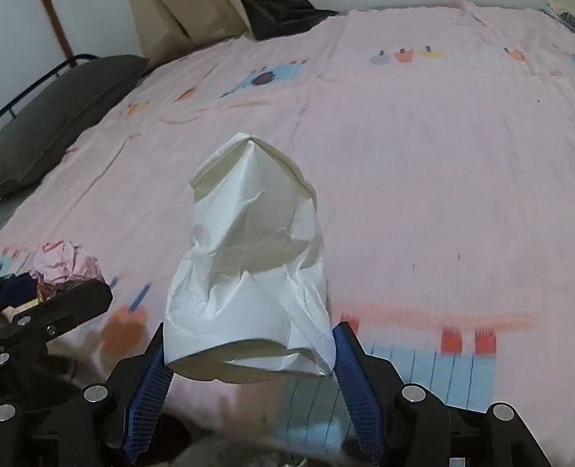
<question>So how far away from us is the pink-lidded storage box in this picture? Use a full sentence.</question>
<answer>No pink-lidded storage box in view, so I can't say.</answer>
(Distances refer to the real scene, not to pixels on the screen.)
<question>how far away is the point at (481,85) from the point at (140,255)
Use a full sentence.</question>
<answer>The vector from the point at (140,255) to the point at (481,85) has a length of 42.4cm.</answer>
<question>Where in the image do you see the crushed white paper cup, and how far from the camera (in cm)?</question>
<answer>(251,267), 11.2cm</answer>
